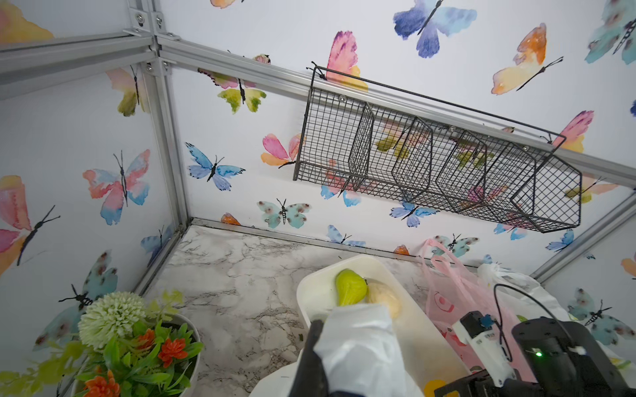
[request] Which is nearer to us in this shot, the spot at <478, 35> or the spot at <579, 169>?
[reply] the spot at <478, 35>
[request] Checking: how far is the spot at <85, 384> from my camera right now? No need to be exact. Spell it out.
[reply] twenty-three centimetres
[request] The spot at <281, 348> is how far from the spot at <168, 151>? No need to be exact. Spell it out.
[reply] forty-seven centimetres
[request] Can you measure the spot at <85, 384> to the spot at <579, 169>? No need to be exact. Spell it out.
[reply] ninety-five centimetres
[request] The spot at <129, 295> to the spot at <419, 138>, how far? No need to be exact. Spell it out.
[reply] fifty-seven centimetres
